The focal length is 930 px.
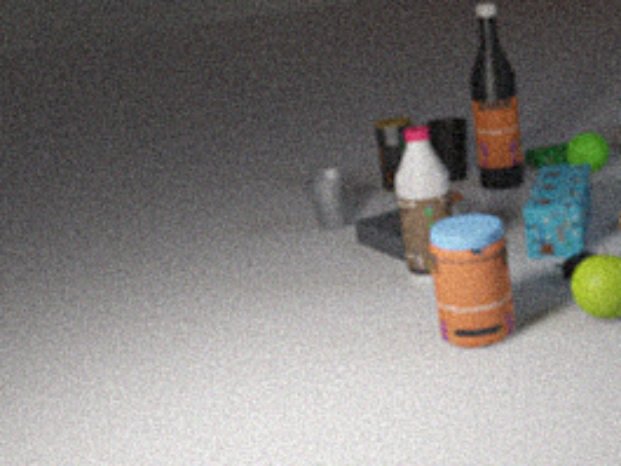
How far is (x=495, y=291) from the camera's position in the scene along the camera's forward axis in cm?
96.4

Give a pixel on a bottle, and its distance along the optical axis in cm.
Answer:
(420,202), 114.2 cm

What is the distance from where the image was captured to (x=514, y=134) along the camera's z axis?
4.977 ft

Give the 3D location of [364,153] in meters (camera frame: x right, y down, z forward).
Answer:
(0.112, -0.165, 1.940)

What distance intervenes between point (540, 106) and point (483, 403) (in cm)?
141.2

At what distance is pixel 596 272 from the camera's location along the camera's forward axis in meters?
0.971

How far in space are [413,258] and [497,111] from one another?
0.434 m

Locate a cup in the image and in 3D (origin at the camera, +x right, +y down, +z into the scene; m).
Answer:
[451,144], at (0.242, -0.155, 1.603)

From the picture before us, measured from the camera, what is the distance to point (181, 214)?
169.0 centimetres

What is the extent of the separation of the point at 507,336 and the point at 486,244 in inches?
4.33

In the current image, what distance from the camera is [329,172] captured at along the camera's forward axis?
150.1cm

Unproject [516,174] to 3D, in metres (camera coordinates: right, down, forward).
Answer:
(0.344, -0.100, 1.536)

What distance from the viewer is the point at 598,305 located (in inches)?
38.19

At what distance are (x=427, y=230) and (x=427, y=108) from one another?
1.203 m

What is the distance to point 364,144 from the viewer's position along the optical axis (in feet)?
6.641

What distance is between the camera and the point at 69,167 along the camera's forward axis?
7.245ft
